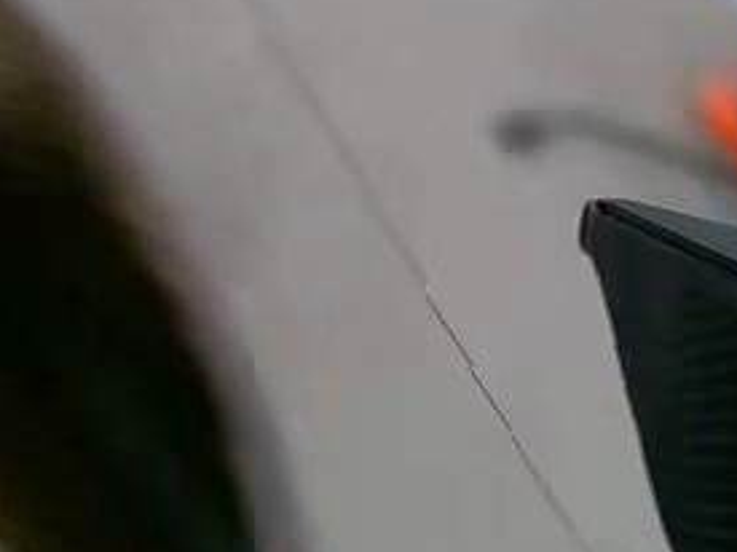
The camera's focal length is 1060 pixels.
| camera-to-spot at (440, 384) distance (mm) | 361 |
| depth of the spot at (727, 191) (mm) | 527 |
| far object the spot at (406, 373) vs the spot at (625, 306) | spot at (406, 373) |
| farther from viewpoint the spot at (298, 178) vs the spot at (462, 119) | spot at (462, 119) |
